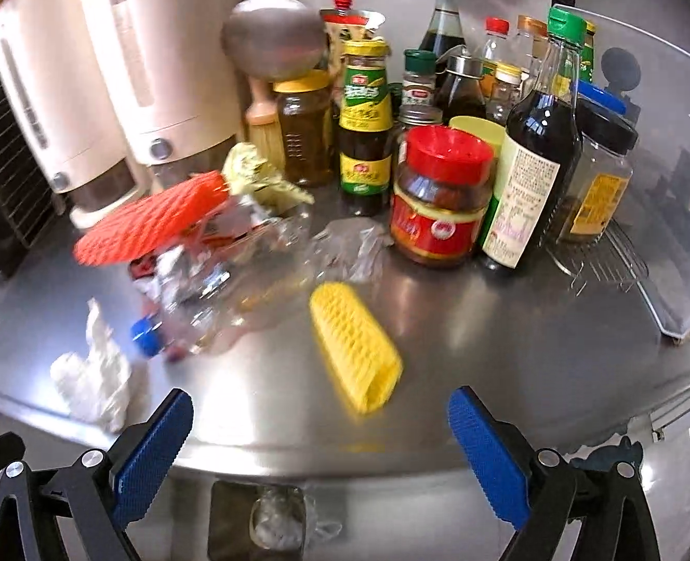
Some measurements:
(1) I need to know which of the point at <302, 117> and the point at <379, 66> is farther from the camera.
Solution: That would be the point at <302, 117>.
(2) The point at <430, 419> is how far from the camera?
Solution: Approximately 20.0 centimetres.
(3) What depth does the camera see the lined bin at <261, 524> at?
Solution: The lined bin at <261, 524> sits about 55.7 centimetres away.
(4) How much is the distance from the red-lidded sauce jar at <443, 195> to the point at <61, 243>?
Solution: The distance is about 51.7 centimetres.
